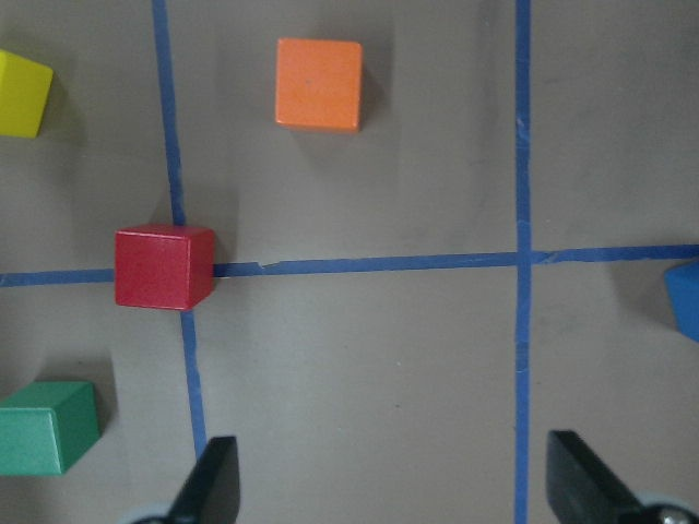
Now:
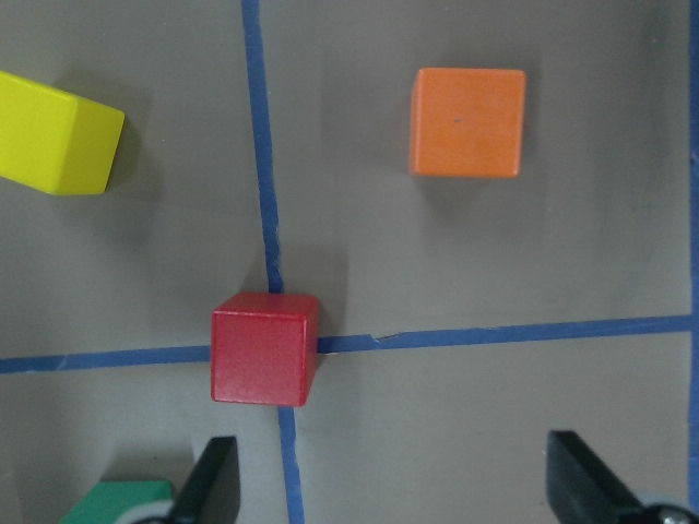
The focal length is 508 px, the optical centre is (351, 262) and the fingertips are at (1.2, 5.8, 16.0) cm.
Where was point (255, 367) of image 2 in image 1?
[150, 278]
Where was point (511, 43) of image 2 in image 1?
[371, 21]
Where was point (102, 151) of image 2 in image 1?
[32, 101]
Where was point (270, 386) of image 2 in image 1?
[162, 295]
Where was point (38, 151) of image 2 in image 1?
out of view
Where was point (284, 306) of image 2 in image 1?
[178, 231]
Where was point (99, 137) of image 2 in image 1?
[30, 89]
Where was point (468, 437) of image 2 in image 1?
[336, 349]
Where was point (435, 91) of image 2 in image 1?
[290, 57]
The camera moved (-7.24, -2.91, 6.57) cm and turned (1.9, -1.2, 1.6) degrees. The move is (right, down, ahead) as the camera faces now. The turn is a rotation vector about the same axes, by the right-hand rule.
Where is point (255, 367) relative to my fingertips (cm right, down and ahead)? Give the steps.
In image 1: (150, 278)
Lens distortion: small
Corrected for the turn = (150, 278) rotated by (-1.9, 1.2, -1.6) degrees = (163, 300)
Parallax in x = 163 − 255 = -92 px
Pixels from centre = 163 − 351 = -188 px
Depth = (focal length × move right − pixels from centre × move ahead) / parallax = (508 × (-7.24) − (-188) × 6.57) / (-92) = (-3677.92 − (-1235.16)) / (-92) = -2442.76 / (-92) = 26.6 cm
Right of the camera = (x − centre x) × depth / focal length = (255 − 351) × 26.6 / 508 = -5.0 cm
Down from the camera = (y − centre y) × depth / focal length = (367 − 262) × 26.6 / 508 = 5.5 cm
Offset = (right, down, depth) − fingertips = (-5.0, 5.5, 26.6) − (1.2, 5.8, 16.0) = (-6.2, -0.3, 10.6) cm
Is that point where the fingertips would close? no
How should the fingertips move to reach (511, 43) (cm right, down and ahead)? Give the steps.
In image 1: (371, 21)
Lens distortion: small
Corrected for the turn = (371, 21) rotated by (-1.9, 1.2, -1.6) degrees = (375, 41)
Parallax in x = 375 − 511 = -136 px
Pixels from centre = 375 − 351 = 24 px
Depth = (focal length × move right − pixels from centre × move ahead) / parallax = (508 × (-7.24) − 24 × 6.57) / (-136) = (-3677.92 − 157.68) / (-136) = -3835.6 / (-136) = 28.2 cm
Right of the camera = (x − centre x) × depth / focal length = (511 − 351) × 28.2 / 508 = 8.9 cm
Down from the camera = (y − centre y) × depth / focal length = (43 − 262) × 28.2 / 508 = -12.2 cm
Offset = (right, down, depth) − fingertips = (8.9, -12.2, 28.2) − (1.2, 5.8, 16.0) = (7.7, -18.0, 12.2) cm
Is that point where the fingertips would close? no
